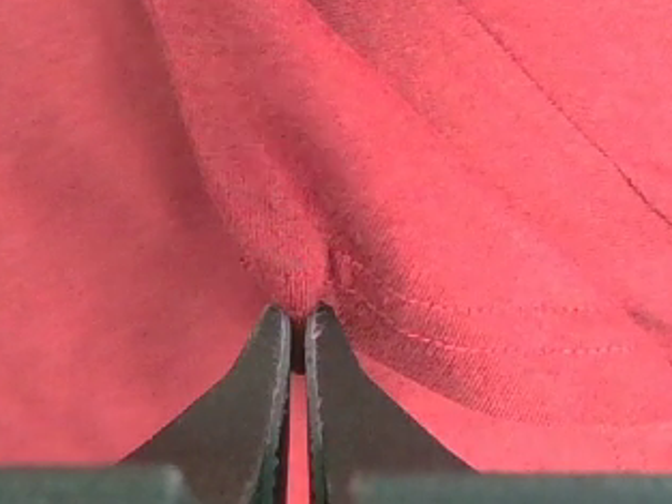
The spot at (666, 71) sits 161 mm from the camera.
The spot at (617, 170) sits 169 mm from the camera.
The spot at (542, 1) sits 154 mm from the camera.
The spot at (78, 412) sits 193 mm from the camera.
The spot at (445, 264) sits 162 mm from the camera.
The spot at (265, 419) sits 93 mm from the camera.
